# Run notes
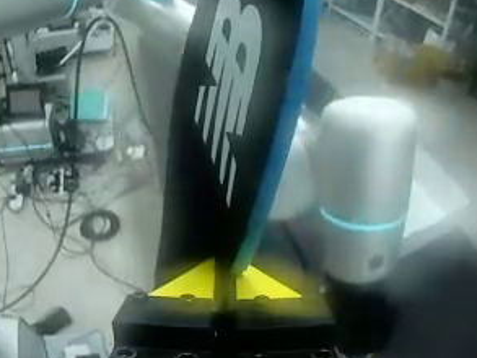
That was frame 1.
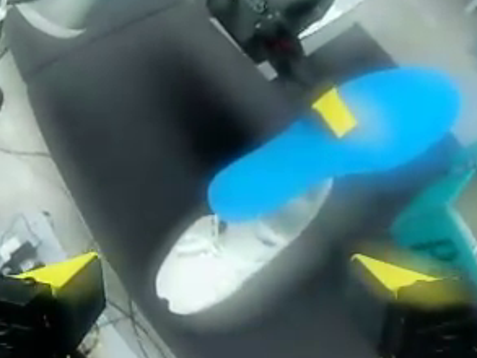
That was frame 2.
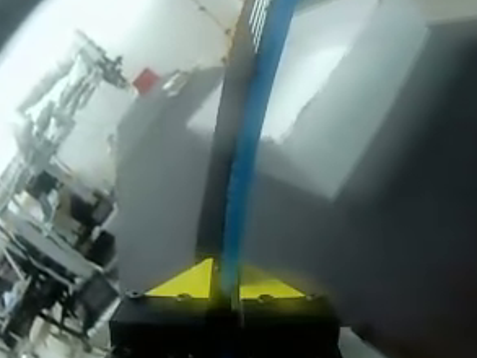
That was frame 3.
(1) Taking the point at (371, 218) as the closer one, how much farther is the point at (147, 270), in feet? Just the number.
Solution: 1
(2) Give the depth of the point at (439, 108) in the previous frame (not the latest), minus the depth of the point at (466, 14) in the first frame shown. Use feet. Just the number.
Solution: -8
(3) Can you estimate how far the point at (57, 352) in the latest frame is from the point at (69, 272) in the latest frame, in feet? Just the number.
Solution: 5
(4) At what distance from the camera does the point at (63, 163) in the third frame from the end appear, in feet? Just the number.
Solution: 6
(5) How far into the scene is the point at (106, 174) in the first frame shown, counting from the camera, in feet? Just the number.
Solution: 6
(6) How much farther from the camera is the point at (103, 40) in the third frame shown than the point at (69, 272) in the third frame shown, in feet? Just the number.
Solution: 7
